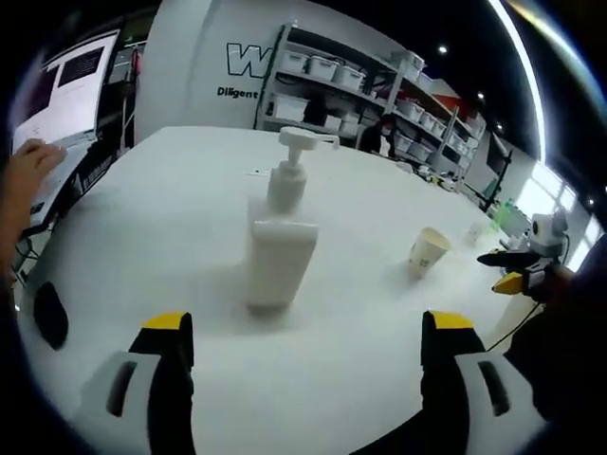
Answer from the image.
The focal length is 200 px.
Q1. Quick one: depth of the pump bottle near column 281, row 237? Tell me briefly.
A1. 16.5 cm or so.

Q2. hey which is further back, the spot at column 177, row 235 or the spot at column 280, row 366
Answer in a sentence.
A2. I'd go with the spot at column 177, row 235.

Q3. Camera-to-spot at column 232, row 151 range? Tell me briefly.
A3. Close to 63.7 cm.

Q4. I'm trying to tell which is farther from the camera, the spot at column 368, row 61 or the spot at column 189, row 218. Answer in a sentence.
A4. The more distant is the spot at column 368, row 61.

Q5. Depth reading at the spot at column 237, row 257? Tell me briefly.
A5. Approximately 28.1 cm.

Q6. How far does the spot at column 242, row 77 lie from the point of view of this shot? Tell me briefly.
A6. Close to 198.7 cm.

